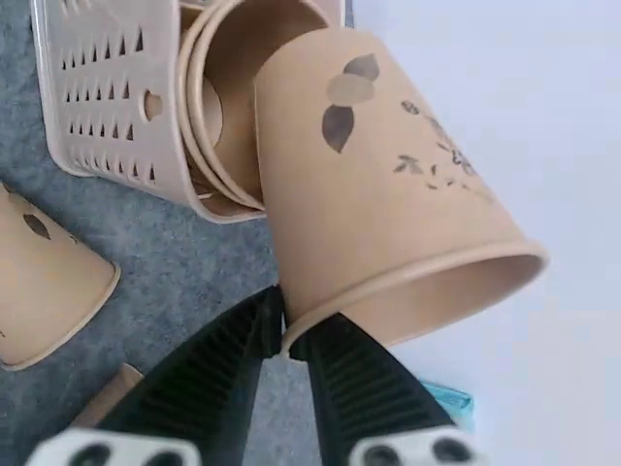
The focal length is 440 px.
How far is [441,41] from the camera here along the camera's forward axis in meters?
0.35

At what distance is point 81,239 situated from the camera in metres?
0.29

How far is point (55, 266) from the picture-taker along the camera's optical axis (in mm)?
213

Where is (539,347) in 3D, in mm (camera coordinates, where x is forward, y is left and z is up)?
(411, -216, -110)

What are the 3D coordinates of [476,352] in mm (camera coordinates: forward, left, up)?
(452, -174, -127)

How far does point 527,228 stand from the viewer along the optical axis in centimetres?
37.6

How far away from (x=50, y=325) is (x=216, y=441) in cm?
17.3

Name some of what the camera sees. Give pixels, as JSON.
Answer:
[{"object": "beige slotted basket", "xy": [93, 87]}, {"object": "brown paper cup", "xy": [382, 208]}]

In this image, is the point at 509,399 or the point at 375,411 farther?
the point at 509,399

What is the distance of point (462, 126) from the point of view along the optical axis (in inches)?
14.65

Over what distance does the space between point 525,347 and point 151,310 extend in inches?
13.33

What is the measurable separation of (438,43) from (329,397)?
0.34 meters

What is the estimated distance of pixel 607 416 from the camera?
1.309ft

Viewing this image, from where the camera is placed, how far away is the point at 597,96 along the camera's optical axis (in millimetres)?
313

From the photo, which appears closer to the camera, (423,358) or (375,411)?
(375,411)

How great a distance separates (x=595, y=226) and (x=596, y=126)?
7.9 centimetres

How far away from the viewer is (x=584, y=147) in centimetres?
33.0

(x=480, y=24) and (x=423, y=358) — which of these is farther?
(x=423, y=358)
